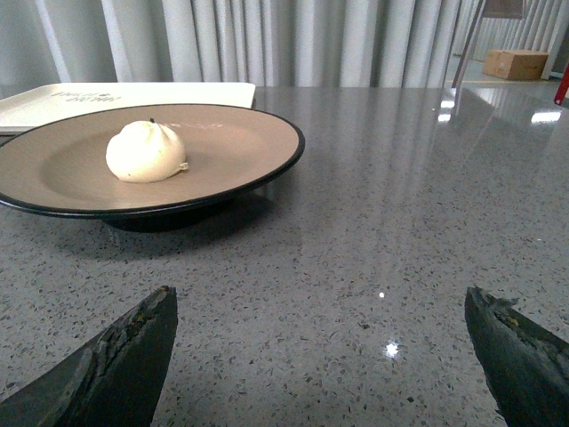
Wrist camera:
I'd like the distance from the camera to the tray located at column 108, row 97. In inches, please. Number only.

23.3

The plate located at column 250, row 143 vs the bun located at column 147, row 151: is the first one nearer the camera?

nope

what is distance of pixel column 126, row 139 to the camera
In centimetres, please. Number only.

24.8

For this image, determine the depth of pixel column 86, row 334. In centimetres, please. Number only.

17.3

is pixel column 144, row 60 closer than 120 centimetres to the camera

yep

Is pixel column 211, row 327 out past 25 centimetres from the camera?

nope

